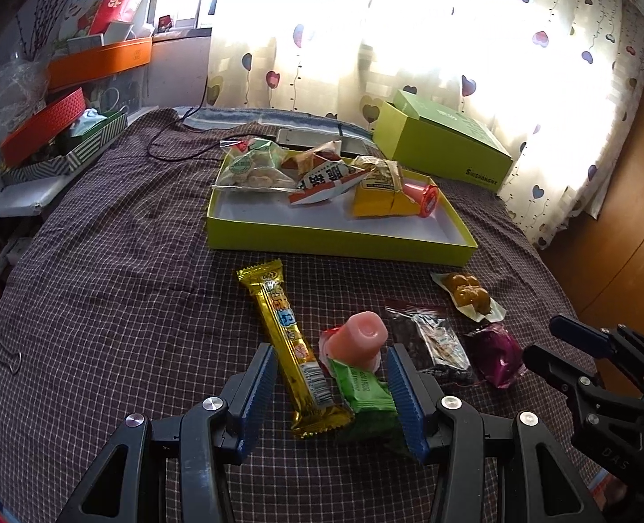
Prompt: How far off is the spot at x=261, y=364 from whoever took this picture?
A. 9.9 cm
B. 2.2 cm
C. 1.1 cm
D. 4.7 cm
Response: A. 9.9 cm

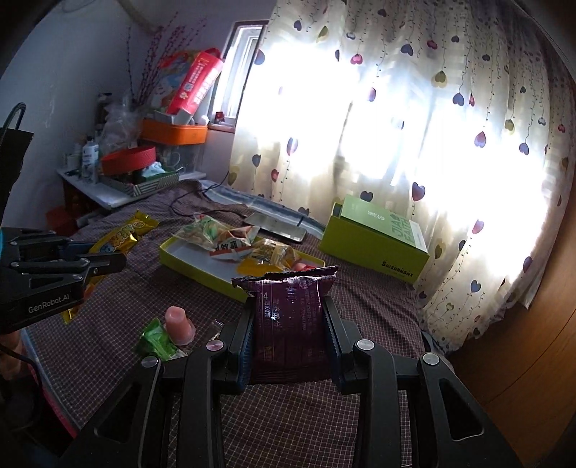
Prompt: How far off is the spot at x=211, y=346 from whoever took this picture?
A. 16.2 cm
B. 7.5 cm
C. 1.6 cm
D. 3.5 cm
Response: B. 7.5 cm

